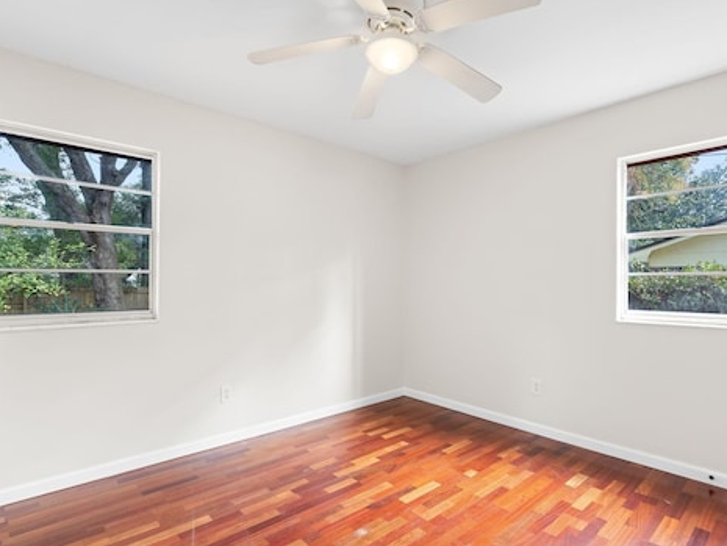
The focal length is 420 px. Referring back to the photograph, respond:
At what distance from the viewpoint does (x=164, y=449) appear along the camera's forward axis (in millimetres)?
3014

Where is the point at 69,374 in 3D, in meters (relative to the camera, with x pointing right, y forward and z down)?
(-1.79, 2.67, 0.62)

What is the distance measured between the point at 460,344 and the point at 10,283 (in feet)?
11.3

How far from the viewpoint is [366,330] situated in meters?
4.30

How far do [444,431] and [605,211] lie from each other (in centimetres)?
217

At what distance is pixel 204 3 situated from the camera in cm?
204

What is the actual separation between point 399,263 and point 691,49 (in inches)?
119

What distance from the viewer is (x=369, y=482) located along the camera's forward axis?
264 cm

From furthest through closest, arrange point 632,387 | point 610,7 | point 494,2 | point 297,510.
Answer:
point 632,387
point 297,510
point 610,7
point 494,2

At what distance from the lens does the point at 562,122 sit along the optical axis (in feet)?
10.8

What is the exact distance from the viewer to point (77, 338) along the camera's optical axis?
2714mm

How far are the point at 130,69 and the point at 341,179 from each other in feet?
6.25

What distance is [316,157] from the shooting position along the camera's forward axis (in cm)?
391

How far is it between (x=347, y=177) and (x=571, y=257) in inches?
85.5

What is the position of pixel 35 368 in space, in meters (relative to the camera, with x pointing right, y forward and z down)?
(-1.92, 2.57, 0.56)

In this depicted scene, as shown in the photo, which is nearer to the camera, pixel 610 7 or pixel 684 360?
pixel 610 7

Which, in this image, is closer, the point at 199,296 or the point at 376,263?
the point at 199,296

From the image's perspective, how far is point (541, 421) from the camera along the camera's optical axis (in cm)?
340

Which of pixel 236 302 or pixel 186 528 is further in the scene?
pixel 236 302

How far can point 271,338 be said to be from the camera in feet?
11.7

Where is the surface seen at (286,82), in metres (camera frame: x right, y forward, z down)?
(-0.49, 2.78, -1.24)

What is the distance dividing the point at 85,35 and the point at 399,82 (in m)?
1.78

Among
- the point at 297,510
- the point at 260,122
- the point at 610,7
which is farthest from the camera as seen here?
the point at 260,122
